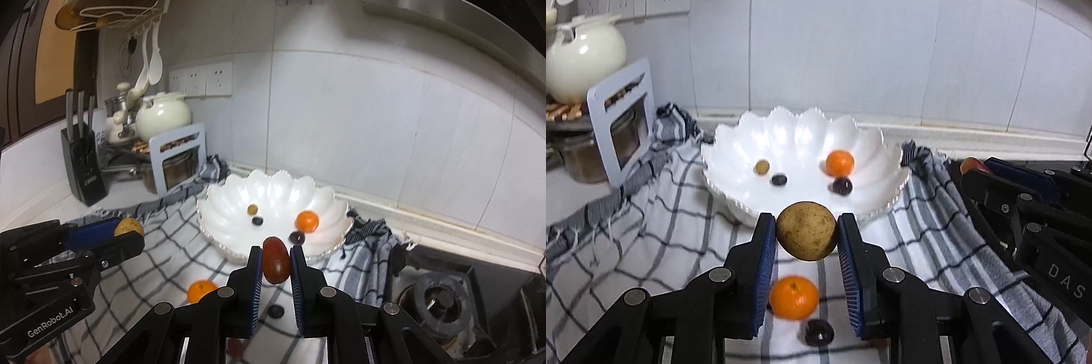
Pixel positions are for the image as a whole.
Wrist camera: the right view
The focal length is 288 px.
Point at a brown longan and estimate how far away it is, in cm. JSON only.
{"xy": [806, 230], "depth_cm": 11.4}
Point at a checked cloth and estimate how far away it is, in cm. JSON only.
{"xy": [646, 251], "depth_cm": 29.5}
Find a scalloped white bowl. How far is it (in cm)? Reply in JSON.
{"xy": [739, 153], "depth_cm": 44.8}
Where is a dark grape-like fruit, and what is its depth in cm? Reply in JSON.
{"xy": [819, 333], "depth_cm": 21.7}
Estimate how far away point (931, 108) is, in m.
0.553
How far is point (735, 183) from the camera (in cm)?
40.3
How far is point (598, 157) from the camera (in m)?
0.369
